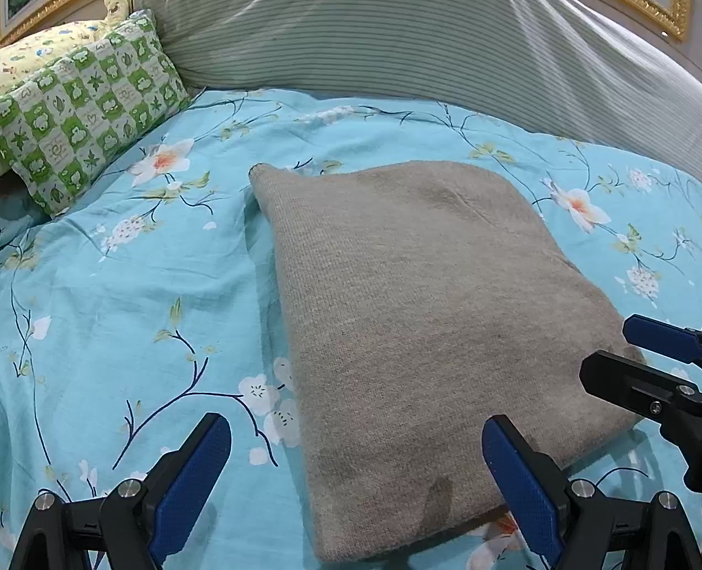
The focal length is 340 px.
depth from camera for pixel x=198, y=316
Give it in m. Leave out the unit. 0.212
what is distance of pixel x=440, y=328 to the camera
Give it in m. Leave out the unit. 0.155
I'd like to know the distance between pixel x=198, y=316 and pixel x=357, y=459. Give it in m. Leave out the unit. 0.147
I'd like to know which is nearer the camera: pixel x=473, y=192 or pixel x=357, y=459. pixel x=357, y=459
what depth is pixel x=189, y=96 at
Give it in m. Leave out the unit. 0.451
